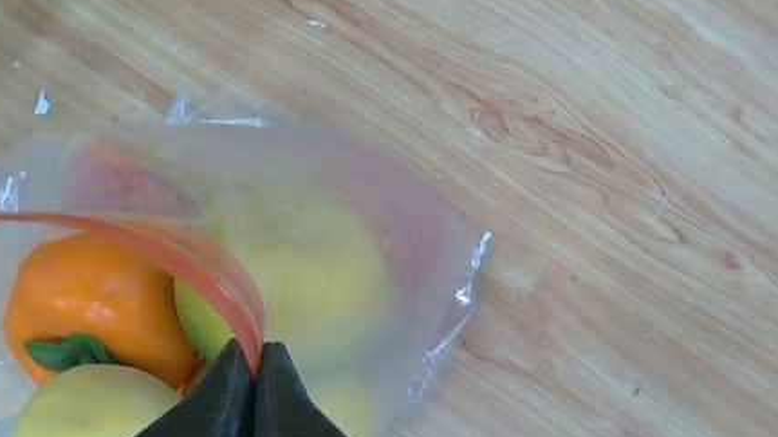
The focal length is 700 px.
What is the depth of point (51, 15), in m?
0.393
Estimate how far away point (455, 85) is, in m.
0.387
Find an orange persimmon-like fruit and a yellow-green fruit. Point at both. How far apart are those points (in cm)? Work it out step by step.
Orange persimmon-like fruit: at (82, 286), depth ≈ 25.6 cm
Yellow-green fruit: at (89, 409), depth ≈ 23.1 cm
Difference across the image ≈ 4.1 cm
Depth difference = 25.6 - 23.1 = 2.5 cm
Distance = √(difference across the image² + depth difference²) = √(4.1² + 2.5²) = 4.8 cm
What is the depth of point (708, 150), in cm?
38.2
